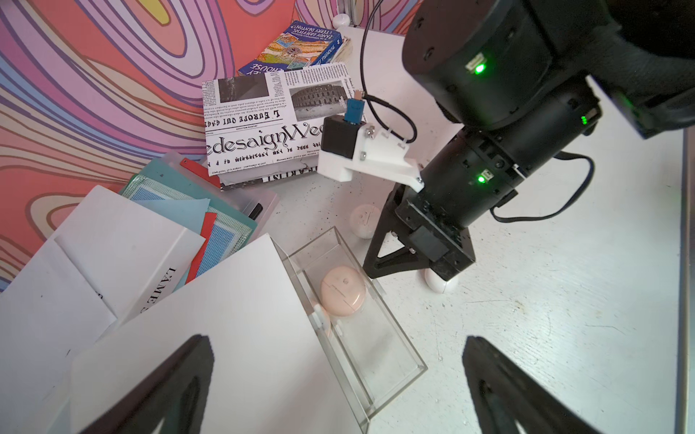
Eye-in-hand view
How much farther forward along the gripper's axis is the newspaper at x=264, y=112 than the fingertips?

~363 millimeters

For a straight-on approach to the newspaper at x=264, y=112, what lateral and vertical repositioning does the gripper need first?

137 millimeters left / 46 millimeters up

